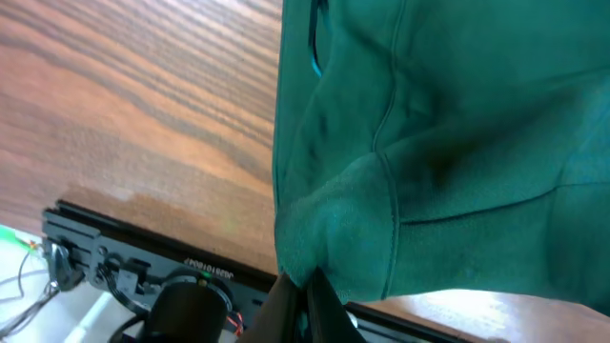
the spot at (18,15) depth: 20.6 centimetres
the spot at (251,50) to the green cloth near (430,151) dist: 13.5 centimetres
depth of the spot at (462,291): 29.5 centimetres
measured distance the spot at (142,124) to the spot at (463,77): 23.2 centimetres
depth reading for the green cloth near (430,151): 19.6 centimetres
